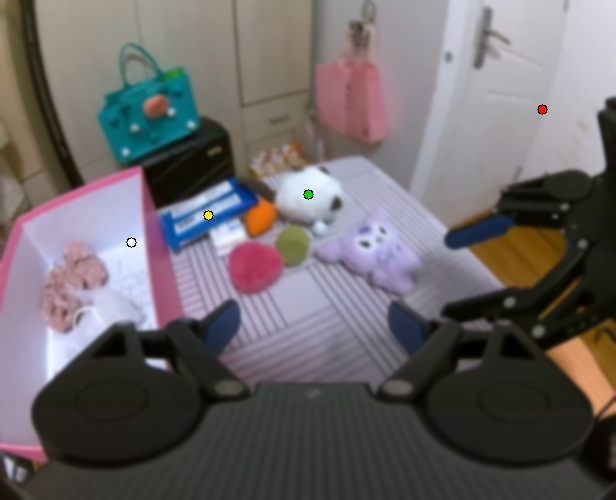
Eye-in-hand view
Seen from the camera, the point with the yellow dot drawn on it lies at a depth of 33 cm.
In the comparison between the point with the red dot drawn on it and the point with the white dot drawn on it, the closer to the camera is the point with the white dot drawn on it.
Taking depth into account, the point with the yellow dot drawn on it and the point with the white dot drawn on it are 12 cm apart.
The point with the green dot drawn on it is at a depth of 33 cm.
